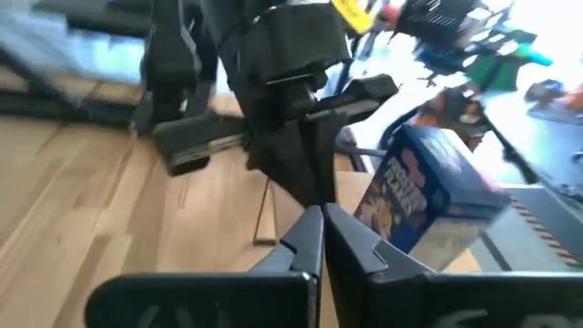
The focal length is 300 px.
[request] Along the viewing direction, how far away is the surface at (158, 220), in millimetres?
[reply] About 415 millimetres from the camera.
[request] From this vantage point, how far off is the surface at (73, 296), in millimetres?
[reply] I'd estimate 319 millimetres.
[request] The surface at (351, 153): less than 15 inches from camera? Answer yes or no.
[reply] no
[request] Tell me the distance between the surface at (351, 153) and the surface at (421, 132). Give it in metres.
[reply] Looks like 0.413 metres.
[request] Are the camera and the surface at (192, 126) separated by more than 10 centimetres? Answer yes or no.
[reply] yes
